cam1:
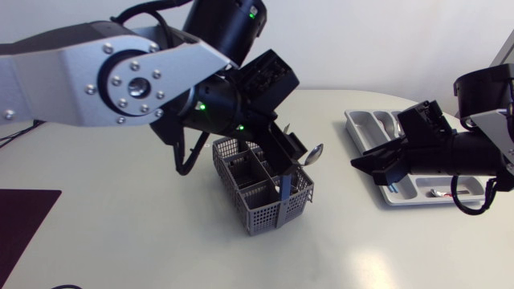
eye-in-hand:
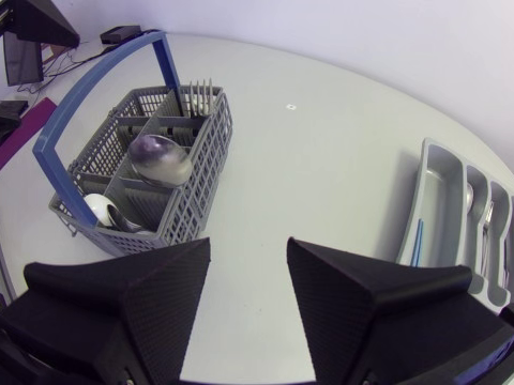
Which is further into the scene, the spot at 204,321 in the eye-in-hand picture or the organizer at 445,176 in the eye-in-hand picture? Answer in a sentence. It would be the organizer at 445,176 in the eye-in-hand picture.
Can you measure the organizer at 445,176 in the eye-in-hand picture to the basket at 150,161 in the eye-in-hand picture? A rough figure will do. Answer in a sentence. They're about 452 mm apart.
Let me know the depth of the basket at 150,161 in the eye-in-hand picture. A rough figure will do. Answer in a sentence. The camera is 193 mm from the basket at 150,161 in the eye-in-hand picture.
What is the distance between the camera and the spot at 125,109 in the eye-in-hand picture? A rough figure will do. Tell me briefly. Looks like 302 mm.
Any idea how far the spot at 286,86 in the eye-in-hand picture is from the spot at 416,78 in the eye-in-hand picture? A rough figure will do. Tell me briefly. Around 354 mm, point to point.
